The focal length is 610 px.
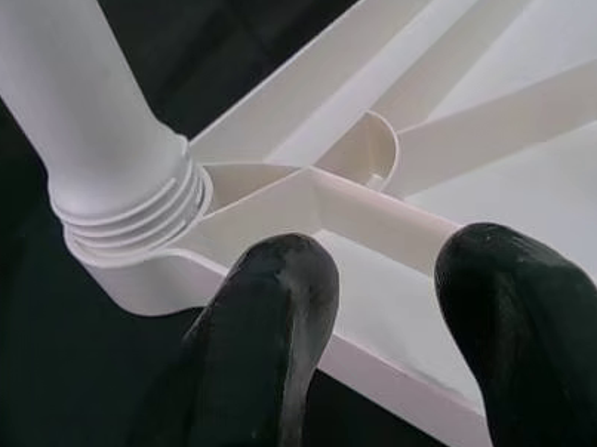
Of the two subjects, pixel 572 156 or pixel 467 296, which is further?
pixel 572 156

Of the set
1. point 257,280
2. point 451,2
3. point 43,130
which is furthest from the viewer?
point 451,2

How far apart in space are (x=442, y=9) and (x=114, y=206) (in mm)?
184

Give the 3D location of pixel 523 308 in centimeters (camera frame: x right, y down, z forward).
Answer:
(2.7, 1.0, 7.1)

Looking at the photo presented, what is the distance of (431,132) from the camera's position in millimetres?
210

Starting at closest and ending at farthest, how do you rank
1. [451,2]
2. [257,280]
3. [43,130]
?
[257,280] → [43,130] → [451,2]

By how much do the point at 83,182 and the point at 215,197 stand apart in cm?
4.2

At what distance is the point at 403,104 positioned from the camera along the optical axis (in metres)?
0.246

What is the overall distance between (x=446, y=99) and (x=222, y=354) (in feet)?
0.710

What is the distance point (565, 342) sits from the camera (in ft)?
0.206

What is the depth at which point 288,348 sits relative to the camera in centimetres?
6.7

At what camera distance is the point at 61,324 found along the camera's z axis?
215 mm

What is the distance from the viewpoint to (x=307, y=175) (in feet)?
0.681

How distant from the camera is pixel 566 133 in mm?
226

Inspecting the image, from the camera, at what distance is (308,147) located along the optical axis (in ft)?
0.756

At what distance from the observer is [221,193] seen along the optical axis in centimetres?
20.9

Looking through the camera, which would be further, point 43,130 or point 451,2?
point 451,2

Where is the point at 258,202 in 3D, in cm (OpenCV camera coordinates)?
(-1.3, -0.7, 20.4)

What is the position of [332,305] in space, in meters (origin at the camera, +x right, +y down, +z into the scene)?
(0.006, 0.013, 0.096)

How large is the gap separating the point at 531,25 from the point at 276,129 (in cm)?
14.5

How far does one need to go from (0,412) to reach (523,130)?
0.202 metres

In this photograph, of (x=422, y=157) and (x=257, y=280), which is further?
(x=422, y=157)

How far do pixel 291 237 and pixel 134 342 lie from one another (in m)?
0.125
